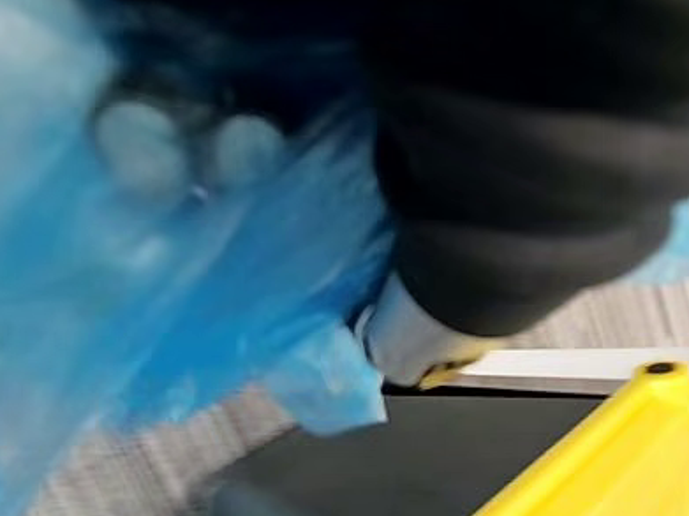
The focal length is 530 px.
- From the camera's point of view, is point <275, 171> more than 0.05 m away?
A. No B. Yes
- B. Yes
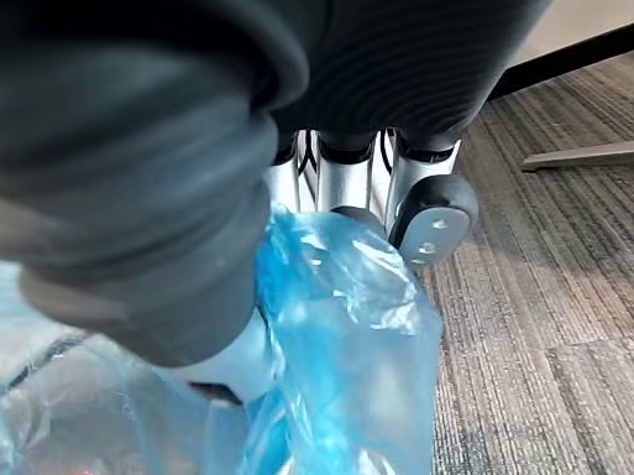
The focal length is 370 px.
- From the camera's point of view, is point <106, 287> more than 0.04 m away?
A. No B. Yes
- B. Yes
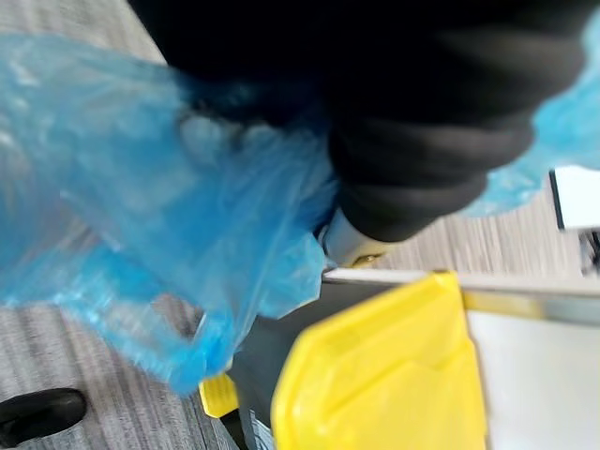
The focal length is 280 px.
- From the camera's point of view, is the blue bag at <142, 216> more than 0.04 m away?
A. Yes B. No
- A. Yes
